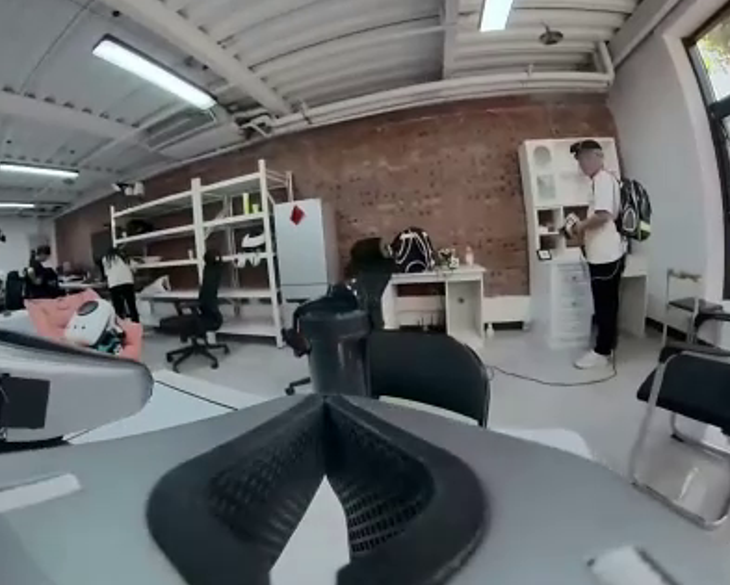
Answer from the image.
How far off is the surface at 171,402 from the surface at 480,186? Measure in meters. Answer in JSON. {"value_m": 3.14}
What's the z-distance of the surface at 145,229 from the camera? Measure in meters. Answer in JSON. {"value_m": 3.43}
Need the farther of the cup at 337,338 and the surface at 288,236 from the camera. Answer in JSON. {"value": "surface at 288,236"}
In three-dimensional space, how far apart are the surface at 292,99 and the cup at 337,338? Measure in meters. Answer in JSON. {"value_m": 3.56}
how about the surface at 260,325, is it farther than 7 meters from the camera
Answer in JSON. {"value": false}
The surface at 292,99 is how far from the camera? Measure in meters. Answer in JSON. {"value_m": 2.84}
